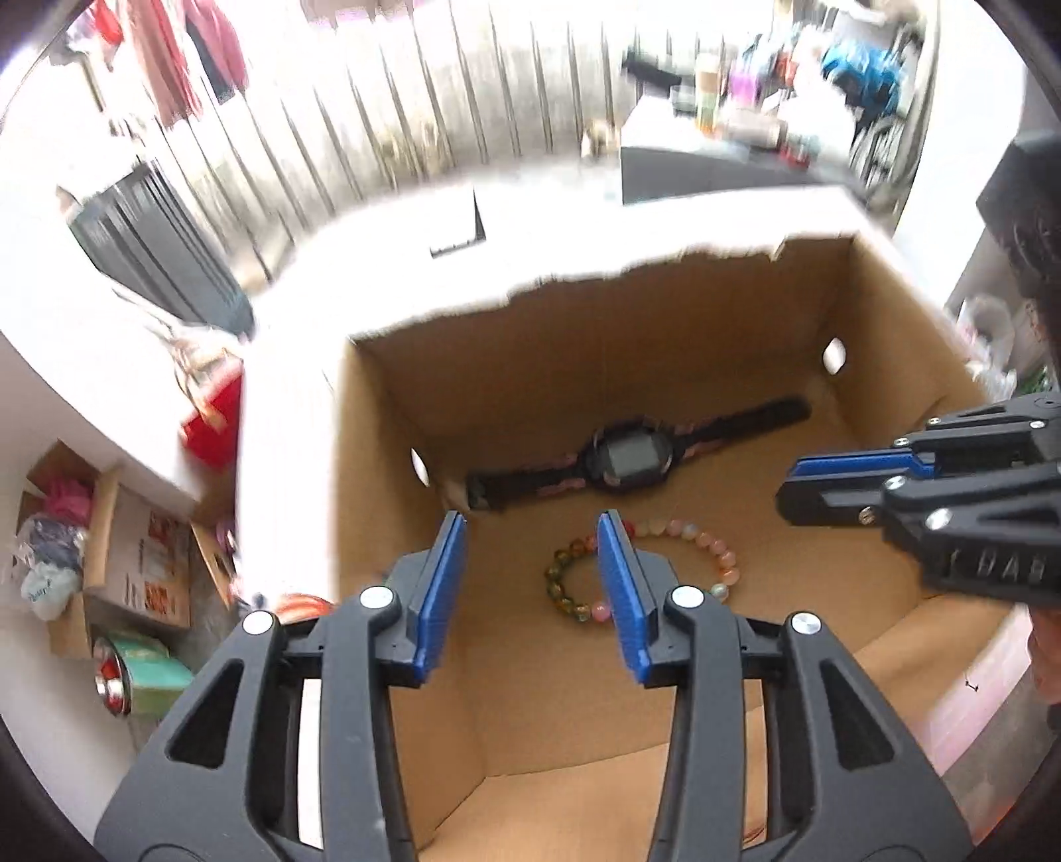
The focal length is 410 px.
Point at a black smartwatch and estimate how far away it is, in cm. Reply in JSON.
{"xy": [635, 453], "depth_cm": 24.1}
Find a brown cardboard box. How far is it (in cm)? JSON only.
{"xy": [532, 749], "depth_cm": 17.1}
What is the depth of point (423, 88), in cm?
120.3
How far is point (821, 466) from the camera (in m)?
0.124
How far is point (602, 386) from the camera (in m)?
0.263
